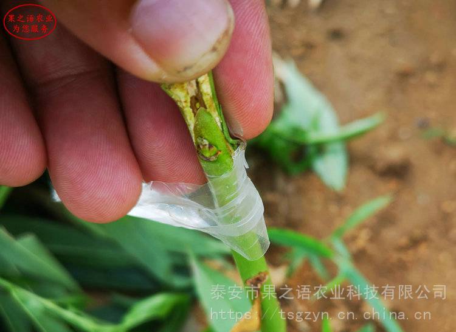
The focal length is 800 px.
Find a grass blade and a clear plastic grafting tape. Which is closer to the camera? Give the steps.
Grass blade: at (340, 132), depth ≈ 29.2 cm
Clear plastic grafting tape: at (212, 208), depth ≈ 18.1 cm
Comparison: 18.1 < 29.2
Closer: clear plastic grafting tape
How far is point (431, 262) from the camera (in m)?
0.268
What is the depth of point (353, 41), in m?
0.337
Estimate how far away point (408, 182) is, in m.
0.291
